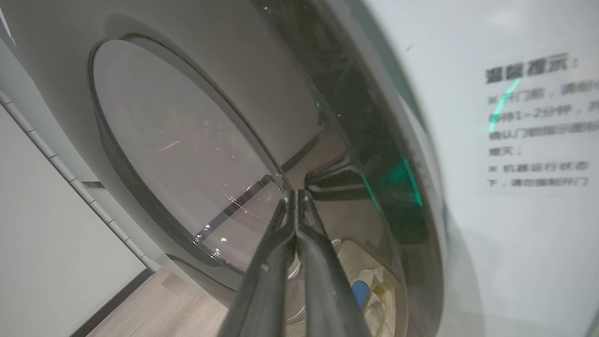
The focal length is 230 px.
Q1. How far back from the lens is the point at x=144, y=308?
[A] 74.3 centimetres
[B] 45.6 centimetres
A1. [A] 74.3 centimetres

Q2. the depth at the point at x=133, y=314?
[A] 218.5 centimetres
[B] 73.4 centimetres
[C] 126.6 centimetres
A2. [B] 73.4 centimetres

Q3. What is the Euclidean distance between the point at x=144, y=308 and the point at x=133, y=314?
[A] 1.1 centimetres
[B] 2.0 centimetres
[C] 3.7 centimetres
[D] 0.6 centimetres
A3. [C] 3.7 centimetres

